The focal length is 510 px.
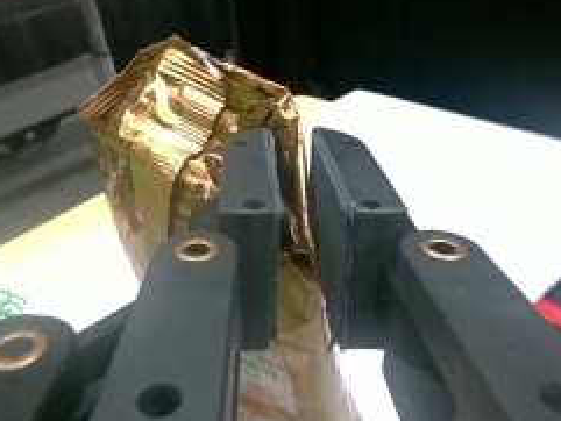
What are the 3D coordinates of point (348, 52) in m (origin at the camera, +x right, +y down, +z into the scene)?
(0.176, -0.416, 1.318)

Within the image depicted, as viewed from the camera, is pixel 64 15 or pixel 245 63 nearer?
pixel 245 63

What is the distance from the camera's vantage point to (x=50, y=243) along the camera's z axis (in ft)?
1.258

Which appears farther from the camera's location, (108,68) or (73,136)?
(73,136)

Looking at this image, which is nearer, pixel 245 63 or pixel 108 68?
pixel 245 63

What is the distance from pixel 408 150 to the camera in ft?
1.439

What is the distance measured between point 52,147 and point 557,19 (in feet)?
5.865

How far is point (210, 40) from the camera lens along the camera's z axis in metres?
2.446

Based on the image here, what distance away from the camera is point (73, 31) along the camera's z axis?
5.850ft

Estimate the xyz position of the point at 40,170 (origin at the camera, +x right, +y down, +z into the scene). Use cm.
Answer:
(-89.5, -14.8, 183.6)

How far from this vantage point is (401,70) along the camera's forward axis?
3.905 ft

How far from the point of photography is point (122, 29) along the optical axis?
2106 millimetres

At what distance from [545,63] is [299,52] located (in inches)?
26.09

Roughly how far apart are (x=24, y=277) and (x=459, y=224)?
0.994 ft

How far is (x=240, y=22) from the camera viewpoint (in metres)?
1.330

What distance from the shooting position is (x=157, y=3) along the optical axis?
216.9cm

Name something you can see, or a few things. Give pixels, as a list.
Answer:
- gold packet (171,131)

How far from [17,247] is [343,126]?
0.997ft
